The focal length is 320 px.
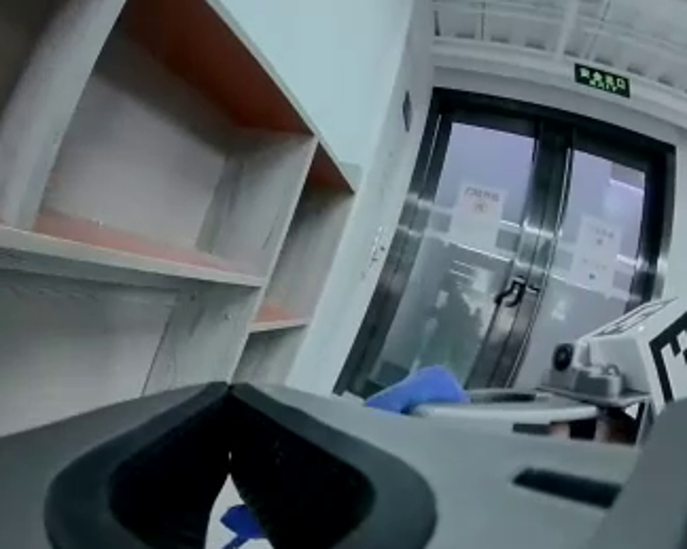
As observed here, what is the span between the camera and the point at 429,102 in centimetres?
238.9

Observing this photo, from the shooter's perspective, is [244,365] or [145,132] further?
[244,365]

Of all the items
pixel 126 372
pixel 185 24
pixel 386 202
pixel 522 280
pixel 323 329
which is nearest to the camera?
pixel 185 24

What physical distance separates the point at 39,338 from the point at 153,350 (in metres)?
0.197

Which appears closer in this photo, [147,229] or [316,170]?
[147,229]

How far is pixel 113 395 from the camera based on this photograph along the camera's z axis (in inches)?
15.24

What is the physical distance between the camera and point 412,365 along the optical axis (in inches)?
92.04

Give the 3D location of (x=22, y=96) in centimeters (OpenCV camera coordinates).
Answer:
(-23.9, -13.9, 14.0)

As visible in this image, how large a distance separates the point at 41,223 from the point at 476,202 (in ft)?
8.291

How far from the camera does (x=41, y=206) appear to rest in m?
0.211

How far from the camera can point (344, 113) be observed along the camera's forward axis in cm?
84.4

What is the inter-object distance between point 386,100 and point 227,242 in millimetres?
1026

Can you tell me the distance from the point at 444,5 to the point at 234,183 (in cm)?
207.1

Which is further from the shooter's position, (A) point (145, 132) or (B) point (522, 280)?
(B) point (522, 280)

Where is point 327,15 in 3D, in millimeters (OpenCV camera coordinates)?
(4, -568, 596)

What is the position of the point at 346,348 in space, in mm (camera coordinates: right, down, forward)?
(32, 504, 2245)

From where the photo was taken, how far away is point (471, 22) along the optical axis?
1736 mm

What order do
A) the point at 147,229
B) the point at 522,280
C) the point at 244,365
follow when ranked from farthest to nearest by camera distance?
the point at 522,280 > the point at 244,365 > the point at 147,229

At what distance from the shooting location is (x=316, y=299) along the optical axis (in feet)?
2.183

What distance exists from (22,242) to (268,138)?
370 millimetres

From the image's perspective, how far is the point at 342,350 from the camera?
7.298ft

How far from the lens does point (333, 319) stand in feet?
5.644

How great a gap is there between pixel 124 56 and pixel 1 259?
0.822 ft
